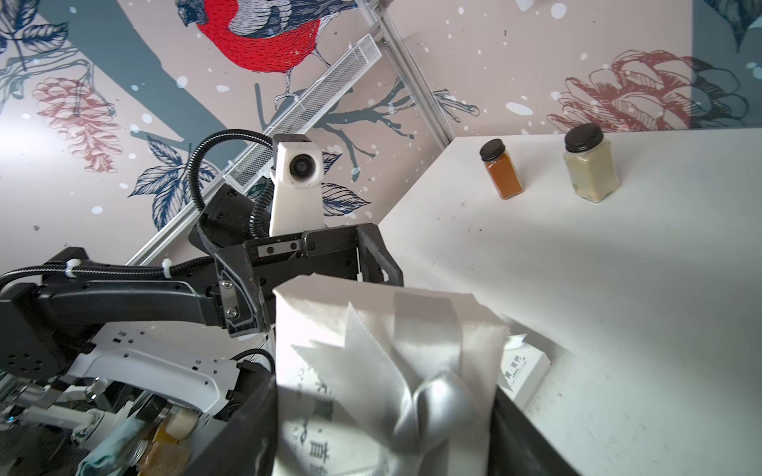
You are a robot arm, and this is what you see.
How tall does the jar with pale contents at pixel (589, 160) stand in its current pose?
about 0.107 m

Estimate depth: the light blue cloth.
about 0.595 m

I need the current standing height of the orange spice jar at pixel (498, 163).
about 0.108 m

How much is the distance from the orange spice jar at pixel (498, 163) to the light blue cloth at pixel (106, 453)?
about 1.008 m

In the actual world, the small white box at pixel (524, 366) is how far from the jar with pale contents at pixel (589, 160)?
about 0.274 m

